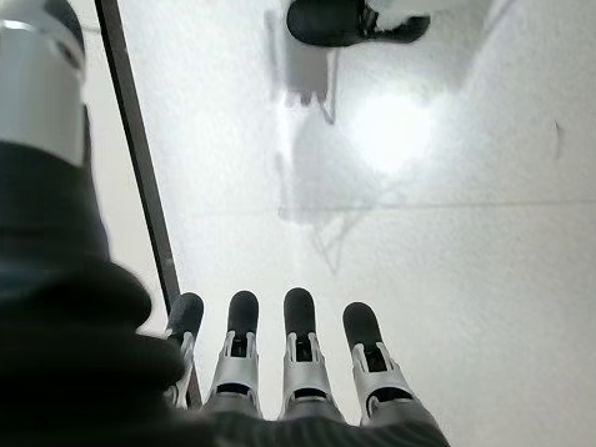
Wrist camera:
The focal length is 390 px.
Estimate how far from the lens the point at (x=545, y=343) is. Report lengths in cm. 61.7 centimeters.
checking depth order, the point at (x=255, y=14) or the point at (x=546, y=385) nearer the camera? The point at (x=255, y=14).
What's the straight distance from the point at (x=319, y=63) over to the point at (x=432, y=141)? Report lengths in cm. 18.1 centimeters.
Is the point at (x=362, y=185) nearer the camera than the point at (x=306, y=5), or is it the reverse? The point at (x=306, y=5).
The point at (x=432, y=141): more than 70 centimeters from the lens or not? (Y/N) N.
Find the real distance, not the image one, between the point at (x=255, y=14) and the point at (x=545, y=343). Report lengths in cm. 61.1 centimeters.
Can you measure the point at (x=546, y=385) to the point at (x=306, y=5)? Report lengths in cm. 63.5 centimeters.
